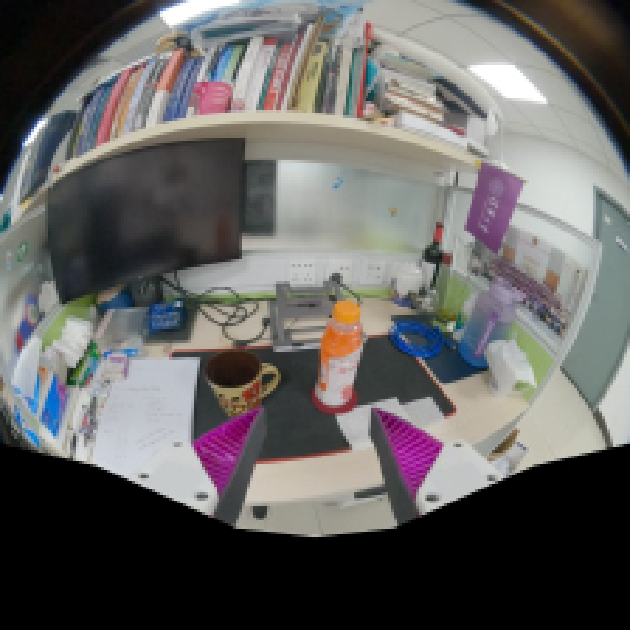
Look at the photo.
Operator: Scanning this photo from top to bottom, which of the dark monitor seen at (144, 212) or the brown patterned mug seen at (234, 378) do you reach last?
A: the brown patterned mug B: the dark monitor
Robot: A: the brown patterned mug
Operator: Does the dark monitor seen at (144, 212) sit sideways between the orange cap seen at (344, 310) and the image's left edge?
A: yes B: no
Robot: A: yes
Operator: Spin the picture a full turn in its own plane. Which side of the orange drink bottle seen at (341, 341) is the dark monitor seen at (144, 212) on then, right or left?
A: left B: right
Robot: A: left
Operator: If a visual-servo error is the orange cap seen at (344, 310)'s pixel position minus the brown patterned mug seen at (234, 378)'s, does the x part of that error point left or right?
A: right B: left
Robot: A: right
